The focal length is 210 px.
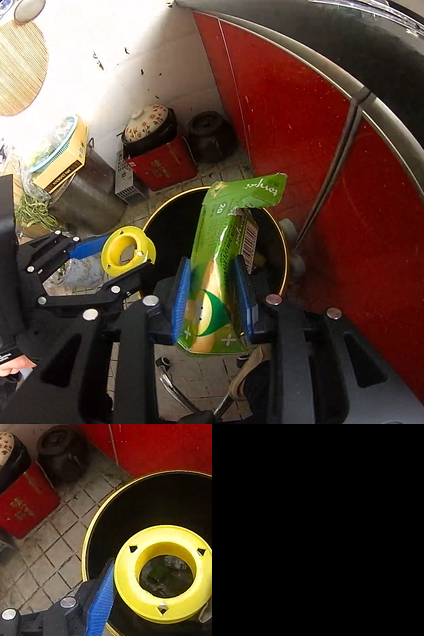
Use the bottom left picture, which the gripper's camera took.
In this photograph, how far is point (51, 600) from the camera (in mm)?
750

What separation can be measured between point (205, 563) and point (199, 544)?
12 millimetres

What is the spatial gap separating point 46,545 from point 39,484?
244mm

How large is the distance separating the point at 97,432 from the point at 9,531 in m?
0.505

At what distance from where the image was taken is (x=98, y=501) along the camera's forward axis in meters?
0.852

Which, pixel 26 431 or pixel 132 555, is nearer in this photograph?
pixel 132 555

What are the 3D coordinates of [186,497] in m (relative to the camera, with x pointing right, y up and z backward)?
(0.122, 0.050, -0.302)

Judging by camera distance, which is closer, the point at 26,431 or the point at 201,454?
the point at 201,454

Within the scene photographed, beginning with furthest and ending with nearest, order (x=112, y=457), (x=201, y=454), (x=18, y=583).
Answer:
(x=18, y=583)
(x=112, y=457)
(x=201, y=454)

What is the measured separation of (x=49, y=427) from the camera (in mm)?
848

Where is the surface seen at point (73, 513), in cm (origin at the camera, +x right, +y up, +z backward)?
(-13.5, 6.6, -85.6)

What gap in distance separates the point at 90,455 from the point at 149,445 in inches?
21.23

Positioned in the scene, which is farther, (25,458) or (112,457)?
(112,457)

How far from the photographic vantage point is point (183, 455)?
1.262ft

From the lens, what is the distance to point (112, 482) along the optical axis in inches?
34.31

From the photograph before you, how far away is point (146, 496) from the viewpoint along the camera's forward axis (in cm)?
30.3

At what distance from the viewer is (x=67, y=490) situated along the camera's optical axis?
903mm

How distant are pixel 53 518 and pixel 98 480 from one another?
0.821 ft

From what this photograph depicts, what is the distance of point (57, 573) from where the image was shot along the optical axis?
78.2cm

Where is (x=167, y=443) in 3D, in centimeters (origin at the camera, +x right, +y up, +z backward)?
(12.3, 18.0, -39.8)

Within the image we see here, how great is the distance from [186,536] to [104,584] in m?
0.054

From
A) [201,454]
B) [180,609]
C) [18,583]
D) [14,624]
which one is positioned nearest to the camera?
[14,624]

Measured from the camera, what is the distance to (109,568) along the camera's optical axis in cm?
11.3
